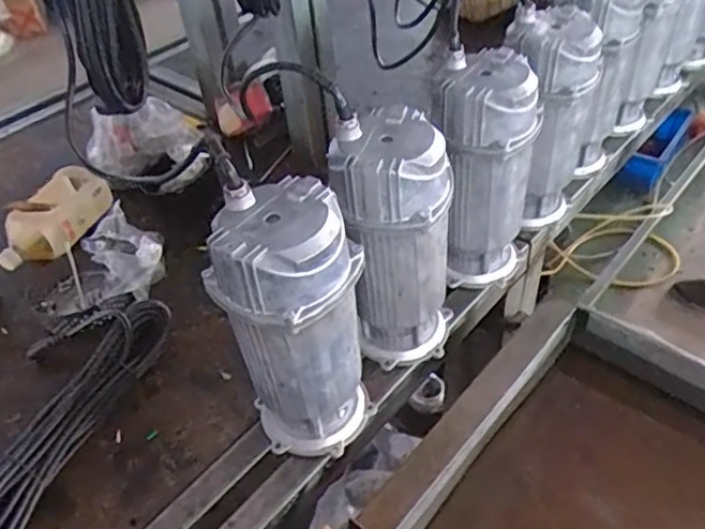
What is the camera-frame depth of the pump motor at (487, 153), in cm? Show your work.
Edge pixels: (480, 50), (502, 279)
Real size parallel to the image plane ≈ 29.8 cm
Apparent size = √((502 - 480)² + (279 - 50)²) = 230 px
Focal length ≈ 630 px
Depth = focal length · real size / apparent size = 630 · 29.8 / 230 = 81.6 cm
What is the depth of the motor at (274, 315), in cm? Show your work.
Edge pixels: (288, 176), (292, 455)
Real size parallel to the image plane ≈ 28.8 cm
Apparent size = √((292 - 288)² + (455 - 176)²) = 279 px
Depth = focal length · real size / apparent size = 630 · 28.8 / 279 = 65.0 cm
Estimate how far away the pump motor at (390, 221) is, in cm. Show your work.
Edge pixels: (378, 108), (425, 358)
Real size parallel to the image plane ≈ 29.3 cm
Apparent size = √((425 - 378)² + (358 - 108)²) = 254 px
Depth = focal length · real size / apparent size = 630 · 29.3 / 254 = 72.7 cm
